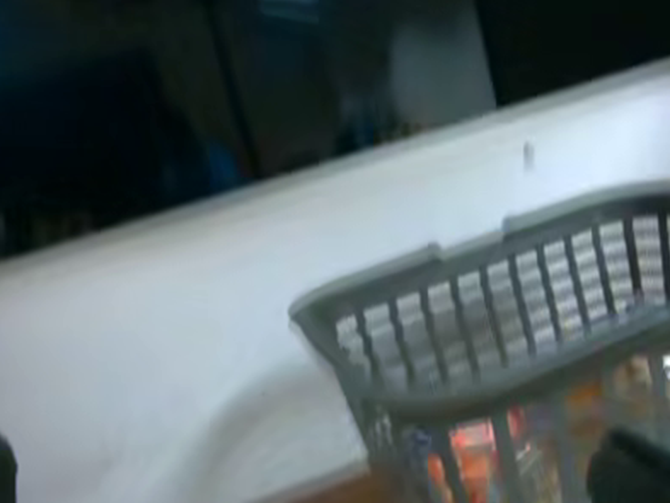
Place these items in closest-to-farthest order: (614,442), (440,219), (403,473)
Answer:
1. (614,442)
2. (403,473)
3. (440,219)

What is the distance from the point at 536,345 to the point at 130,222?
1.599 ft

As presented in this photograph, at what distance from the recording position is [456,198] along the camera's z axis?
2.398 ft

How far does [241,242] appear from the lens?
671mm

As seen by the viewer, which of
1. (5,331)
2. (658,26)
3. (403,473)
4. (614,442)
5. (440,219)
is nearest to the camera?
(614,442)

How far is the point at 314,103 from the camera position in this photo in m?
0.691

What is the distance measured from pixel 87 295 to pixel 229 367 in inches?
7.38

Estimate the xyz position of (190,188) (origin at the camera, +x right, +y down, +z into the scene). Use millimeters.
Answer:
(-174, -76, 662)

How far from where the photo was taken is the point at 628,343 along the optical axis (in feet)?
1.044

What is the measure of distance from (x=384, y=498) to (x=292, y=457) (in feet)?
0.425

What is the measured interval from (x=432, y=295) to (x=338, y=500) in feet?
0.964

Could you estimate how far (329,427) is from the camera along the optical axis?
0.719 metres

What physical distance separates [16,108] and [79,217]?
0.447ft

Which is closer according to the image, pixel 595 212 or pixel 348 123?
pixel 595 212

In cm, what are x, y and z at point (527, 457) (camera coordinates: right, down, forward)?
(11.3, 12.1, 32.3)

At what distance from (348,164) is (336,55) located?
0.441ft

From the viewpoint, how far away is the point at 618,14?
784 millimetres

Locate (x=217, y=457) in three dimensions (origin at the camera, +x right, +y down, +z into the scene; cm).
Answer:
(-14.9, 26.0, 68.8)

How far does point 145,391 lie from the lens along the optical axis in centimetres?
66.0

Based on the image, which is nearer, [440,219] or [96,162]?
[96,162]

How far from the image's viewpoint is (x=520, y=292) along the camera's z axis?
0.615 meters

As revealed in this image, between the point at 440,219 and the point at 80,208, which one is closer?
the point at 80,208

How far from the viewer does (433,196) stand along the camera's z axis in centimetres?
72.4
